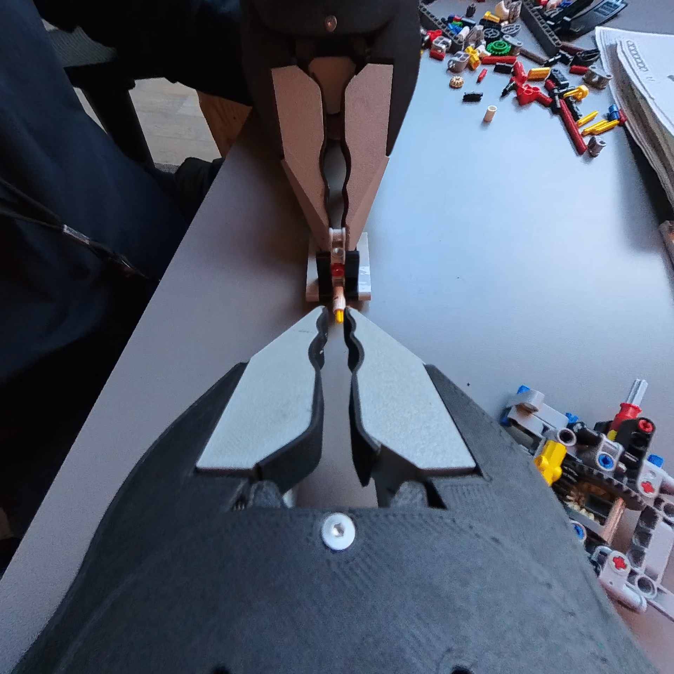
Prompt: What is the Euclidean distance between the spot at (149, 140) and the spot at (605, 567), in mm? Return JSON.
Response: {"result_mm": 1855}

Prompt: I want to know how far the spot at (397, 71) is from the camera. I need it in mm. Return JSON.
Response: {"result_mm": 147}

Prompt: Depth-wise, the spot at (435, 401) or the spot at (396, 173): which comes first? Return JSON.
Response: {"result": "spot at (435, 401)"}

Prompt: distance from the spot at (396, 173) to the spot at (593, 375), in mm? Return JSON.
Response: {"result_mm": 193}

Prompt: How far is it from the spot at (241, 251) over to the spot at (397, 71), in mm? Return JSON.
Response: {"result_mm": 137}

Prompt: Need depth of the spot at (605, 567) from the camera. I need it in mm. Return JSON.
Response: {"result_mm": 107}

